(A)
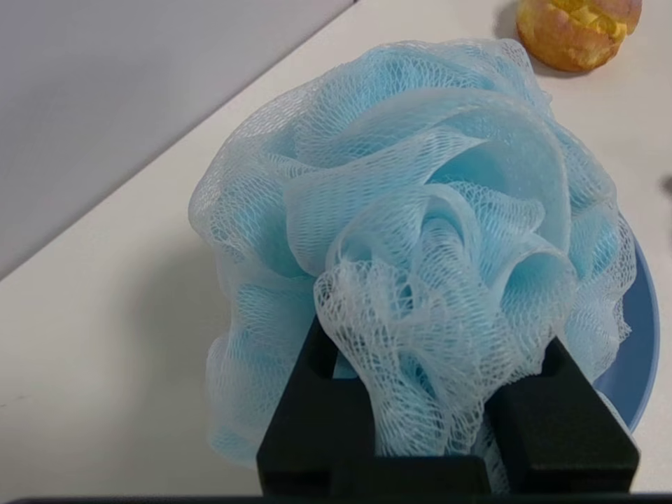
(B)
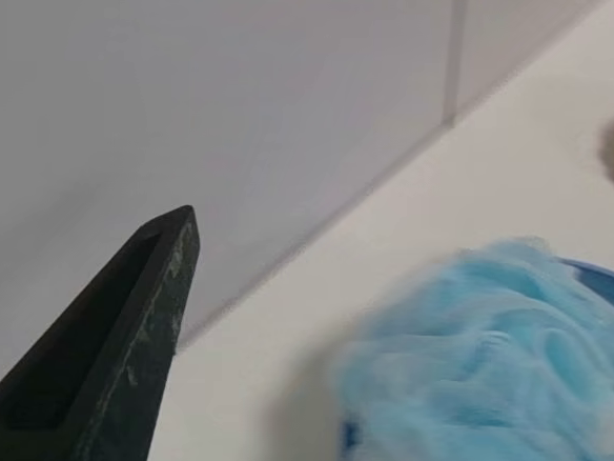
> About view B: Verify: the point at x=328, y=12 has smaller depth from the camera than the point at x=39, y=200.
Nope.
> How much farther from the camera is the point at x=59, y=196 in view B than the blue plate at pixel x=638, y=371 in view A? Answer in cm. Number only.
6.5
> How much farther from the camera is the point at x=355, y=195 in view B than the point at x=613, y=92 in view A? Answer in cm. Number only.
13.5
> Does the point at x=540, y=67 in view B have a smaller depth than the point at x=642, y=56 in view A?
Nope.
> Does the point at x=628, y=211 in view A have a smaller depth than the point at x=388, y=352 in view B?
Yep.
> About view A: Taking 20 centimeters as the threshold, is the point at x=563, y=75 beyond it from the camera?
Yep.
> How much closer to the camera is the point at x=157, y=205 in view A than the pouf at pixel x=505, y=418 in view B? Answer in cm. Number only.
7.2
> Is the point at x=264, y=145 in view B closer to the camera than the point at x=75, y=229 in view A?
Nope.
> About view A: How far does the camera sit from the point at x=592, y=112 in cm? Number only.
28.7
